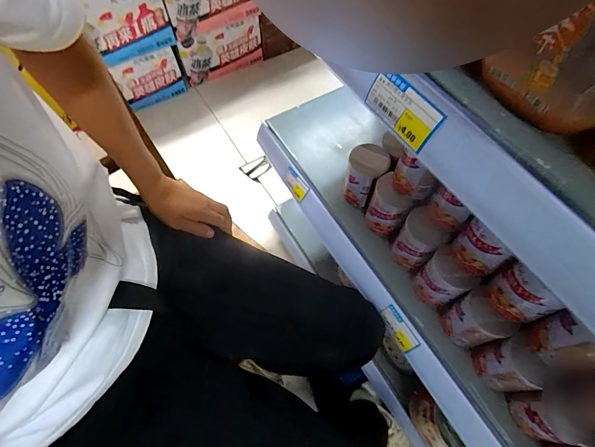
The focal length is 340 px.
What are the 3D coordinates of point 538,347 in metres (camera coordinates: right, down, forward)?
(0.272, 0.140, 0.384)

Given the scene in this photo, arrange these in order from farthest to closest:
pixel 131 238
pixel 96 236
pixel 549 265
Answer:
pixel 131 238 > pixel 96 236 > pixel 549 265

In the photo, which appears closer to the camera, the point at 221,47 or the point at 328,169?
the point at 328,169

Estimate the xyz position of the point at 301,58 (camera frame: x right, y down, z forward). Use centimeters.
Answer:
(1.7, -75.0, 154.3)

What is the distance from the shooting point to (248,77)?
1528 mm

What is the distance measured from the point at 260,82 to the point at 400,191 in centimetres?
122.5

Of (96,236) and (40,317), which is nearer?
(40,317)

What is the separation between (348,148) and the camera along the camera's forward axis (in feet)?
2.219

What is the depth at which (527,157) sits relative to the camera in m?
0.228

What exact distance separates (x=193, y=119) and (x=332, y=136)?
95.4 cm

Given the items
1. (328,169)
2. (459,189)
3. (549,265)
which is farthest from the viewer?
(328,169)

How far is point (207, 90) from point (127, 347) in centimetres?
132.4

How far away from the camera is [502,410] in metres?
0.464

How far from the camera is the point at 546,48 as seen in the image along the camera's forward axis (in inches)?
8.15

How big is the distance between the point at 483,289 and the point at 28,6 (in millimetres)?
515

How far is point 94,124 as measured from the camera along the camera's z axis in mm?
376

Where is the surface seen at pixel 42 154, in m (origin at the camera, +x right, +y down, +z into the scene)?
(-0.163, -0.044, 0.217)

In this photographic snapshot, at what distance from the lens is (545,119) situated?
0.759 feet

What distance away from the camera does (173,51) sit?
1310mm

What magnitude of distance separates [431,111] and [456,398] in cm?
42.2

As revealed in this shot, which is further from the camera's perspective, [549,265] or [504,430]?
[504,430]

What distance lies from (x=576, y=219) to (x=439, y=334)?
1.166 feet

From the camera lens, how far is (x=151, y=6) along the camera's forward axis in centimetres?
114.1
